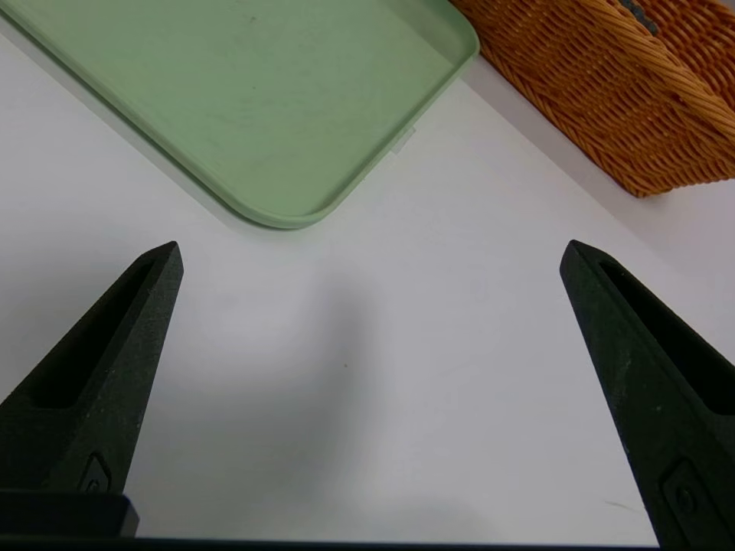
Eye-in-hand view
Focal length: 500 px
What's the depth of the surface at (728, 204) in this frame? 19.0 inches
The surface at (362, 391) is less than 20 inches from camera, true? Return a boolean. True
Give me the range from the camera to the surface at (340, 368). 8.2 inches
Work out how far the surface at (354, 338) is from the camera's viewpoint. 8.6 inches
need distance the surface at (8, 125) to the surface at (340, 368) 6.5 inches
Which is further into the scene, the surface at (442, 281) or the surface at (8, 125)? The surface at (442, 281)
Quick one: depth of the surface at (141, 70)? 8.8 inches
